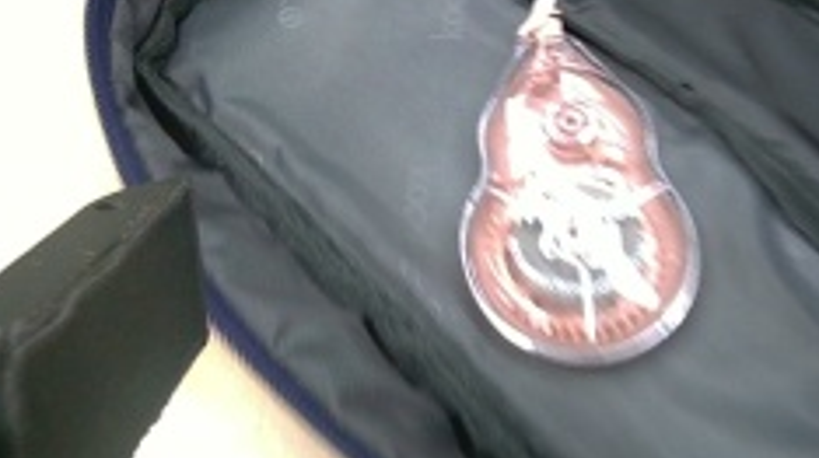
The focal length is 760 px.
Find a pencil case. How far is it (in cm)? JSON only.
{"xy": [708, 173], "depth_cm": 19.1}
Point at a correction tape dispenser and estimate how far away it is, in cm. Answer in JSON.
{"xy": [575, 211], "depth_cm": 18.5}
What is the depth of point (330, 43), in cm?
21.1
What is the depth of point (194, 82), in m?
0.197
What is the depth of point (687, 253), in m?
0.182
